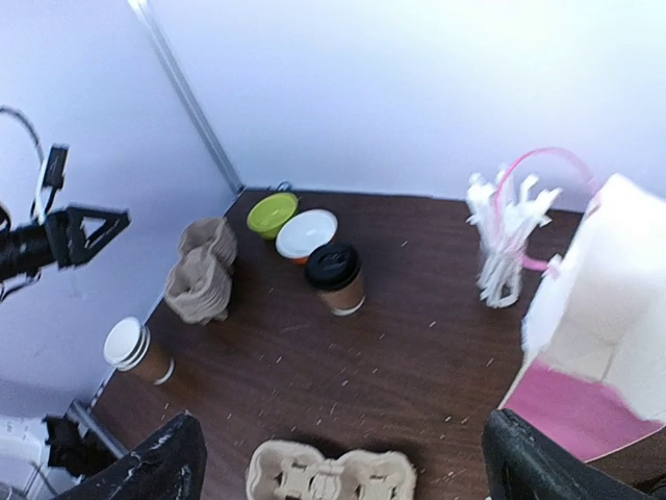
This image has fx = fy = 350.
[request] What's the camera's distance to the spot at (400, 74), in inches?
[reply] 22.0in
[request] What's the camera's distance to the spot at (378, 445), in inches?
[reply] 16.5in
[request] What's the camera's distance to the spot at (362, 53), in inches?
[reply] 21.9in
